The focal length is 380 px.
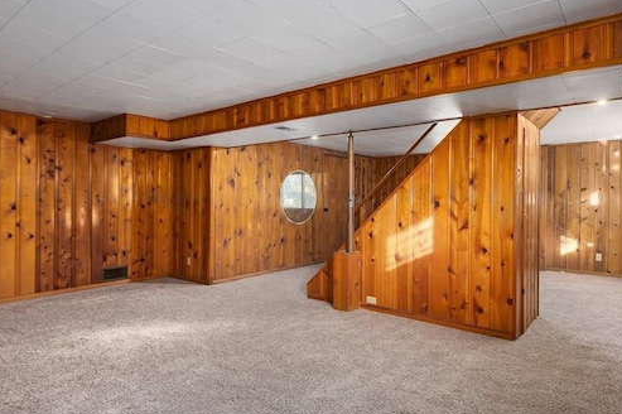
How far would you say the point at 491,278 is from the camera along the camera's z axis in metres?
3.53

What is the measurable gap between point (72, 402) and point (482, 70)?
11.2 feet

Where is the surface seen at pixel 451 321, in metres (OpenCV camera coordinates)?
(1.40, 1.13, 3.75)

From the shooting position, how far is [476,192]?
11.9 feet

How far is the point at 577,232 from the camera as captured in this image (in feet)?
20.8

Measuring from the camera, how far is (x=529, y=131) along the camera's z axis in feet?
12.3

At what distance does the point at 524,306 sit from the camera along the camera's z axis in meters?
3.58

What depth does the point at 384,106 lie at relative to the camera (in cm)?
328

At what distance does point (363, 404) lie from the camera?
233 cm

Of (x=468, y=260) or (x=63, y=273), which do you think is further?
(x=63, y=273)

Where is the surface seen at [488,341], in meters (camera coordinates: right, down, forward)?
(1.59, 1.20, 3.35)

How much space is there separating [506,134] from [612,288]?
11.6 feet

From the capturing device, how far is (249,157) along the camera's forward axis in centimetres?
653

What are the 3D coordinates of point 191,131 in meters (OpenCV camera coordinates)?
(-1.51, -0.96, 5.00)

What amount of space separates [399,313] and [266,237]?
3.24m

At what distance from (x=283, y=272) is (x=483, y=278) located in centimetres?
396

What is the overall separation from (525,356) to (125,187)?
5.69 meters

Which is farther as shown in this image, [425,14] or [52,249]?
[52,249]

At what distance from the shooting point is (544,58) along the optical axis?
7.75ft

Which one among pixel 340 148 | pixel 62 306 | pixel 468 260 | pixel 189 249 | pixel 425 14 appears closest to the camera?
pixel 425 14

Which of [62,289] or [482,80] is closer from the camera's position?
[482,80]

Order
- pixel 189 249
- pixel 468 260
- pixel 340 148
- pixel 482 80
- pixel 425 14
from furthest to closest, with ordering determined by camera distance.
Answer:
pixel 340 148
pixel 189 249
pixel 468 260
pixel 482 80
pixel 425 14

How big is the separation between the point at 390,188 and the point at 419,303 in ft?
16.6
